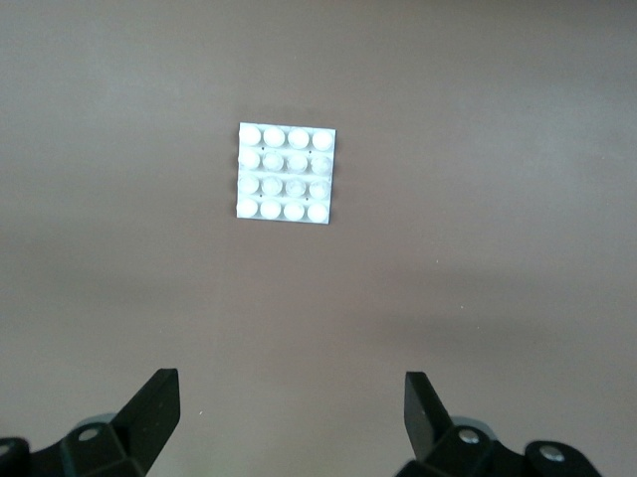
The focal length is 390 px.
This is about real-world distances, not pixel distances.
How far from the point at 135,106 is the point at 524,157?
1.728ft

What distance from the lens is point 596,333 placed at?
562 millimetres

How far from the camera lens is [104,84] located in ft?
1.655

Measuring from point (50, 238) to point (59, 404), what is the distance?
0.258 metres

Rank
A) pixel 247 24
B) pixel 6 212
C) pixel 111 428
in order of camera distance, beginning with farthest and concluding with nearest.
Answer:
pixel 6 212, pixel 247 24, pixel 111 428

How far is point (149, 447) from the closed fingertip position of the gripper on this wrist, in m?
0.061

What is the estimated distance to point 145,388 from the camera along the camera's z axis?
0.512 feet

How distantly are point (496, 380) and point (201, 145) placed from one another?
0.545 m

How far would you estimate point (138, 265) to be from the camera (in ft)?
1.793

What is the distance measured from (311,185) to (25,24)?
420 millimetres

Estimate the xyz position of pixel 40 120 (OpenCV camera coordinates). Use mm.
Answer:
(-377, -161, 512)

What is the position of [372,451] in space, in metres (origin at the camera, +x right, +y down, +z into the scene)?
(0.080, 0.330, 0.596)

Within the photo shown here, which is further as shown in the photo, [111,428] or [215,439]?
[215,439]

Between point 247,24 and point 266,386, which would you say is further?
point 266,386

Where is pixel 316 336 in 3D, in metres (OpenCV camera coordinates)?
(-0.007, 0.141, 0.564)

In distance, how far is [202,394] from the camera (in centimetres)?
58.0

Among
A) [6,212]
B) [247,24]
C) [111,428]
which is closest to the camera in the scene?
[111,428]

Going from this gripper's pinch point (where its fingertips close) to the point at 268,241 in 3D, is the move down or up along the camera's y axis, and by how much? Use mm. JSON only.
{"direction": "up", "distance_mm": 57}

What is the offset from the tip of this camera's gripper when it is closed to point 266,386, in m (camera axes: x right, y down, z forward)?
(-0.072, 0.160, 0.413)

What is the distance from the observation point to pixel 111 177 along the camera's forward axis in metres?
0.525

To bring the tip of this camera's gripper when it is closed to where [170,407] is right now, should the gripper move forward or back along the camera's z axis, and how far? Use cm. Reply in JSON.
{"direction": "back", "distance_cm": 2.3}

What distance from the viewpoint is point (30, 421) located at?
0.587 m

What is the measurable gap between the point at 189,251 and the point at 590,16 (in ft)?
2.014

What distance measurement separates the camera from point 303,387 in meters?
0.577

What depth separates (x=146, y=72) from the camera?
0.502 m

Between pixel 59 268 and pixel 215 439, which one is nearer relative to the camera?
pixel 59 268

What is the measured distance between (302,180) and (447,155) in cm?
19.9
